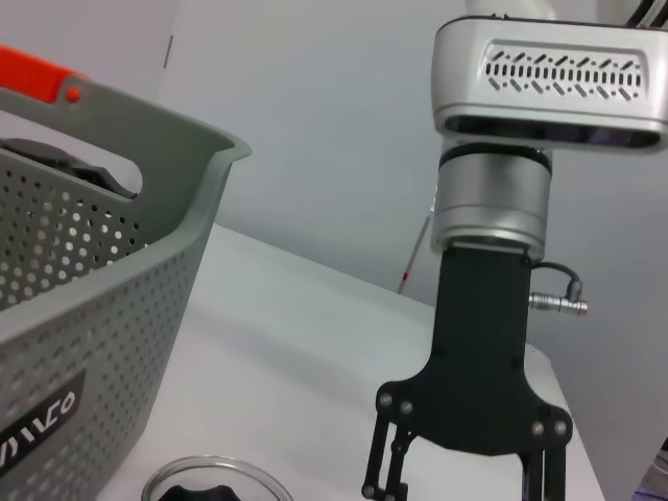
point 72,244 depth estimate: 40.6 cm.
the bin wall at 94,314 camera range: 23.5 cm.
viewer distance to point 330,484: 41.2 cm.
